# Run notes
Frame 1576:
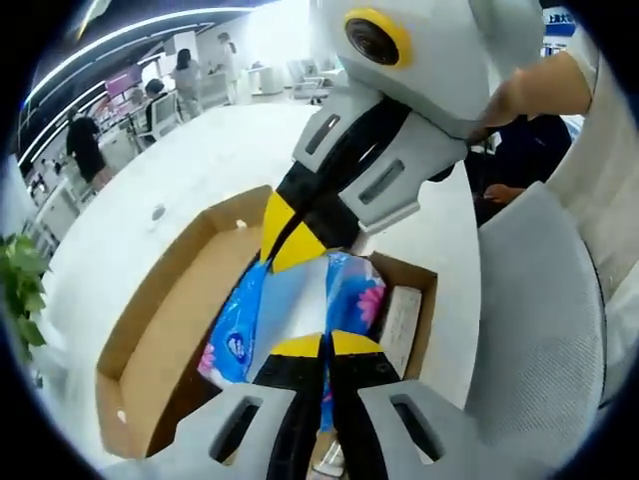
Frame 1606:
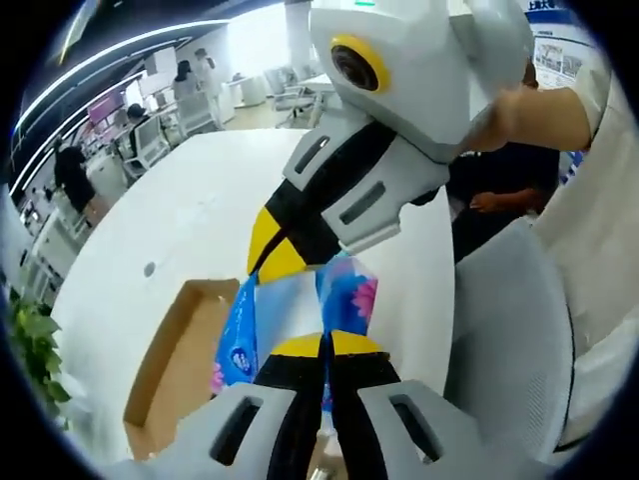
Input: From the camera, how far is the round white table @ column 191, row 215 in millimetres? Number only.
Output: 449
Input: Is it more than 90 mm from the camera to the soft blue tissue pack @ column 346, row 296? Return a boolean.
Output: true
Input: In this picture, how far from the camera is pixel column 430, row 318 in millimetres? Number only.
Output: 277
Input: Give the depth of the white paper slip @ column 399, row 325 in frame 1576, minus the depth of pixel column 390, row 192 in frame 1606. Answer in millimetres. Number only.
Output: 63
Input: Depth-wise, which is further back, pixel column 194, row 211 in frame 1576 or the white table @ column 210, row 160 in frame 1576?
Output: white table @ column 210, row 160 in frame 1576
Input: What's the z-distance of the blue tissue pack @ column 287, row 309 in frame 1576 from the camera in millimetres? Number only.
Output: 123
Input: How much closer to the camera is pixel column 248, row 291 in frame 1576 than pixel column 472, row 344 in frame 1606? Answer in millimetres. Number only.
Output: 106
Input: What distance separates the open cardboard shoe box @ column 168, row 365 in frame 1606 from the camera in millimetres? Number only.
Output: 211
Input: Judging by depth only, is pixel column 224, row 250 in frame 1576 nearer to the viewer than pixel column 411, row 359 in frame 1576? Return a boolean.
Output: false
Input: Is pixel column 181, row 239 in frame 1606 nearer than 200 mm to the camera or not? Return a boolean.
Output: false
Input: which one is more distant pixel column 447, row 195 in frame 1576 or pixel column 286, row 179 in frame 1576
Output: pixel column 447, row 195 in frame 1576
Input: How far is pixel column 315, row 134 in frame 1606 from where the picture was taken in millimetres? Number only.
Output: 115
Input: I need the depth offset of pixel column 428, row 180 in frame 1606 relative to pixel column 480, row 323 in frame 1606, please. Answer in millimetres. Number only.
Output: -152
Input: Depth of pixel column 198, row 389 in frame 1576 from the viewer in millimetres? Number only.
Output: 117
